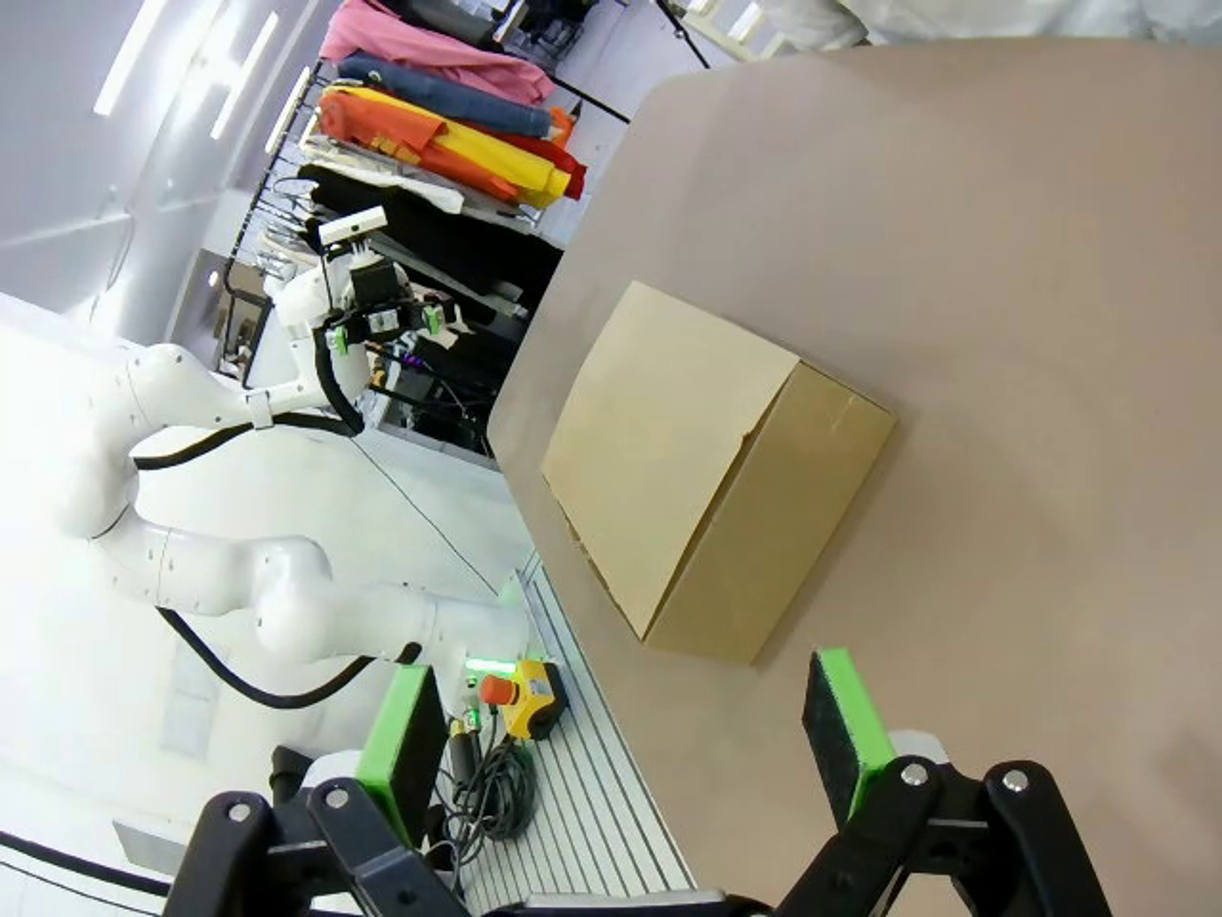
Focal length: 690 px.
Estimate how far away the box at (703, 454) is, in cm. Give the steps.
Physical size ≈ 17.8 cm
Endpoints: (617, 604), (769, 342)
Size in the image = sqrt((769 - 617)^2 + (604 - 342)^2) = 303 px
Distance from the camera = focal length * physical size / size in the image = 690 * 17.8 / 303 = 40.5 cm
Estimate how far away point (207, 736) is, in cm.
206.1
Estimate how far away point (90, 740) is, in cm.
186.9
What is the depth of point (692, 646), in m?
0.400
